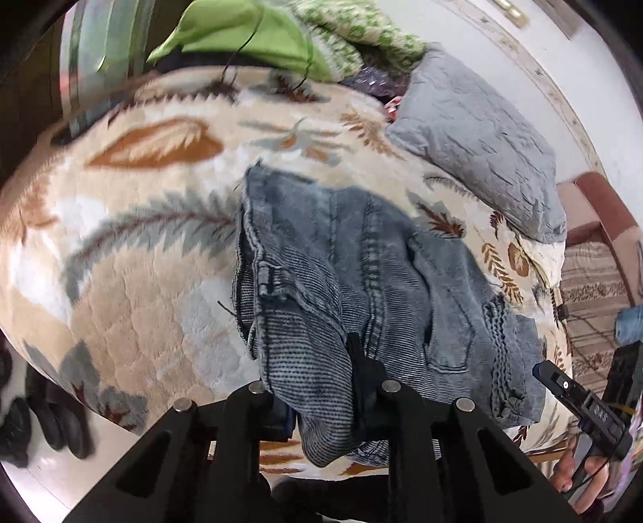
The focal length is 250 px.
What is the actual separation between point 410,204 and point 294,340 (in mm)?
319

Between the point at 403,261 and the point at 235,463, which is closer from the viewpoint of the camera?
the point at 235,463

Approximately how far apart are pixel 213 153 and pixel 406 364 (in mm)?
269

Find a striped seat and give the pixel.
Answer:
(591, 282)

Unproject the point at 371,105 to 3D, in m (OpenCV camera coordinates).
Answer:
(0.124, -0.418, 0.488)

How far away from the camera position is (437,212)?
1.227ft

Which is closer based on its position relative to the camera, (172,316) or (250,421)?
(250,421)

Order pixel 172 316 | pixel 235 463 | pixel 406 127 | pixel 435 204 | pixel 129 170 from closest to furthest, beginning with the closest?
pixel 235 463 < pixel 172 316 < pixel 129 170 < pixel 435 204 < pixel 406 127

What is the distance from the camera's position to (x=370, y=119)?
458mm

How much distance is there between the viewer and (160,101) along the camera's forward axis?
229 mm

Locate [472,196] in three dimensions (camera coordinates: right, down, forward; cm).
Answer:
(36.6, -19.4, 48.9)

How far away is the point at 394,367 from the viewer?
0.498 ft

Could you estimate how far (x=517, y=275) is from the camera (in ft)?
1.44

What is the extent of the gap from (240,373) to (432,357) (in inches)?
5.82

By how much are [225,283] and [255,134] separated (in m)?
0.22

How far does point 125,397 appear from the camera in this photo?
0.375ft

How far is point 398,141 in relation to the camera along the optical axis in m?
0.46

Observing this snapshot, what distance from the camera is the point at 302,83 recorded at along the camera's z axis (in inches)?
15.81

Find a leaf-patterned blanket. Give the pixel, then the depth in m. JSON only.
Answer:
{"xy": [141, 262], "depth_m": 0.148}
